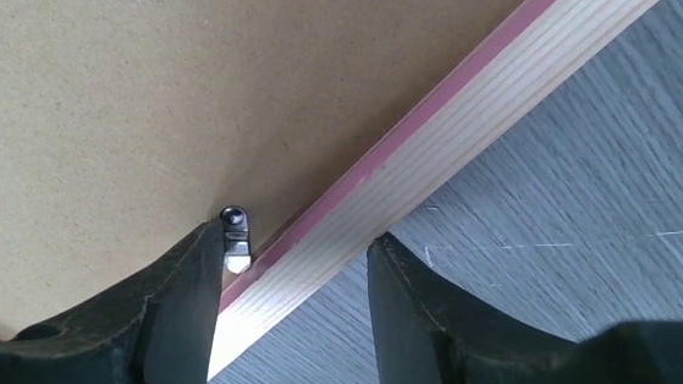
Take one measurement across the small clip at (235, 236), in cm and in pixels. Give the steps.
Actual size ~ 2.0 cm
Endpoints: (233, 207), (238, 274)
Size in pixels = sqrt((238 - 233)**2 + (274 - 207)**2) = 67 px
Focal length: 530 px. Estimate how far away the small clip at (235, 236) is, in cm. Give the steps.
Distance = focal length * actual size / size in pixels = 530 * 2.0 / 67 = 15.8 cm
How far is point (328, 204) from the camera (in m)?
0.140
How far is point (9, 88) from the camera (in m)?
0.133
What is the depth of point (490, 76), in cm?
11.7
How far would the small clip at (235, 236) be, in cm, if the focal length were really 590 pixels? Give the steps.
Distance = focal length * actual size / size in pixels = 590 * 2.0 / 67 = 17.6 cm
